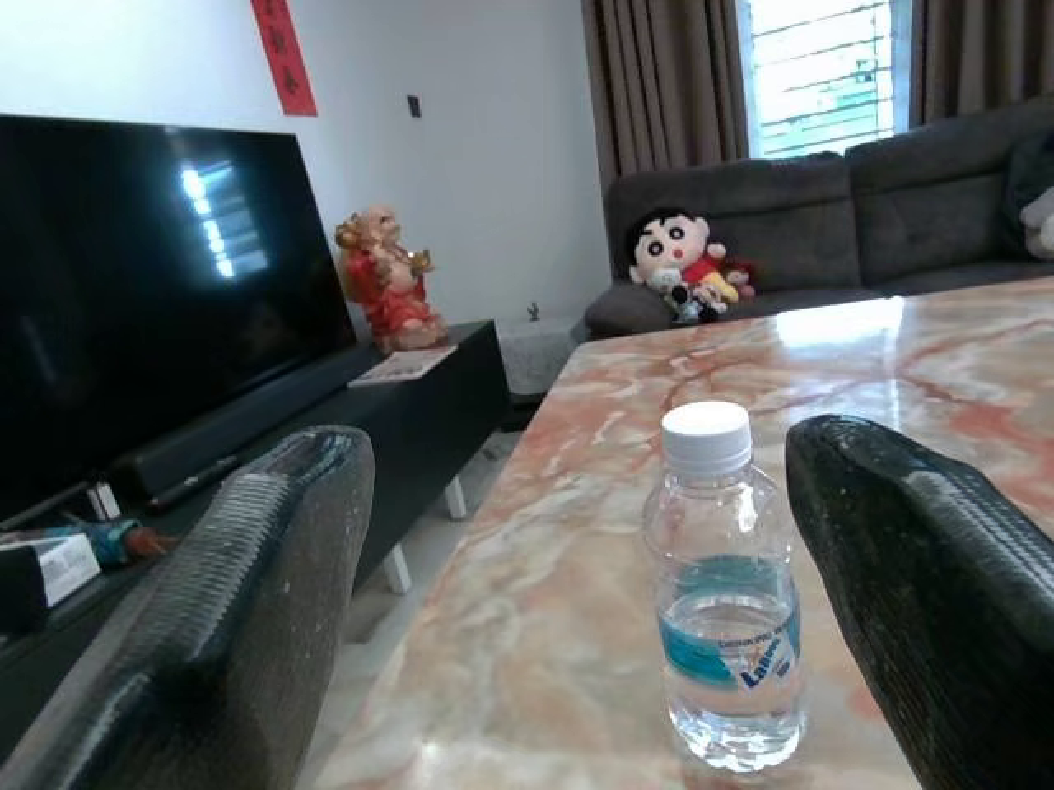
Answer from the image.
(1) How far back from the lens is the white cap?
A) 20.8 cm
B) 9.5 cm
Solution: A
(2) I'd like to know the width of the white cap.
Solution: 2.7 cm
